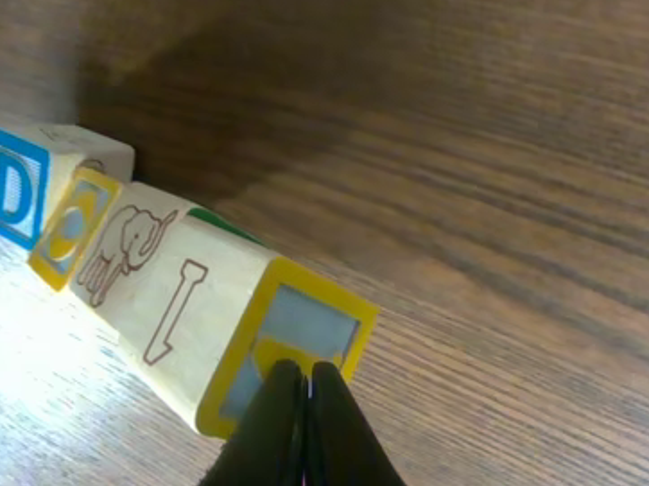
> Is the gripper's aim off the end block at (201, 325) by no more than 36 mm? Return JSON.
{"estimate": true}
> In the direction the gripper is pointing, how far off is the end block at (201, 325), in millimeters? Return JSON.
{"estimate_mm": 6}
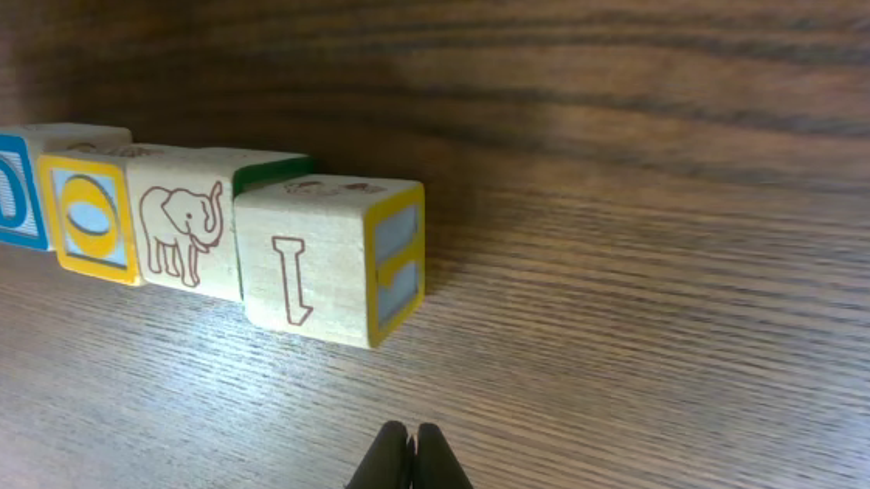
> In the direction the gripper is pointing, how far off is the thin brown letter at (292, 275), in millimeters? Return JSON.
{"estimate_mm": 20}
